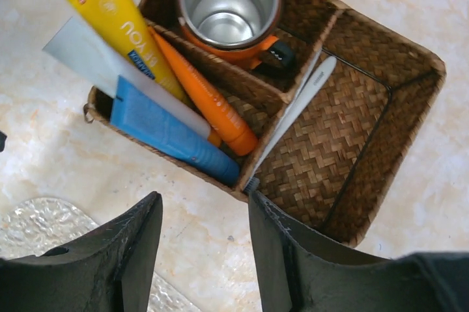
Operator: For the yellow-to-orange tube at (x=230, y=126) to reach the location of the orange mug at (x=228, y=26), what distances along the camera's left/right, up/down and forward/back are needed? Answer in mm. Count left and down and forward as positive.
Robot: [2, -94, -6]
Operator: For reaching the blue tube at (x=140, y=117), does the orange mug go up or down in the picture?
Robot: down
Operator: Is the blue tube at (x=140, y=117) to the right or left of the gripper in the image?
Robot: left
